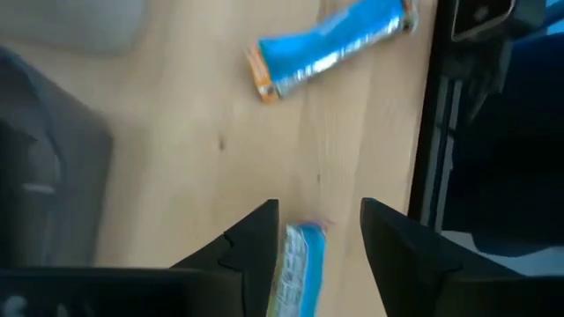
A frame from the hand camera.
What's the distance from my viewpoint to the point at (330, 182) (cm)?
It's roughly 20.7 cm from the lens.

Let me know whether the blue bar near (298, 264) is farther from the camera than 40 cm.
No.

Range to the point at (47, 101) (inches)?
6.5 in from the camera.

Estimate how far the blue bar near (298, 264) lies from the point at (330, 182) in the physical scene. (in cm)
It's about 6.3 cm.

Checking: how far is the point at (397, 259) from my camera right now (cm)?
It's 7.3 cm away.

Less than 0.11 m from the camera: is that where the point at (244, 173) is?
No.

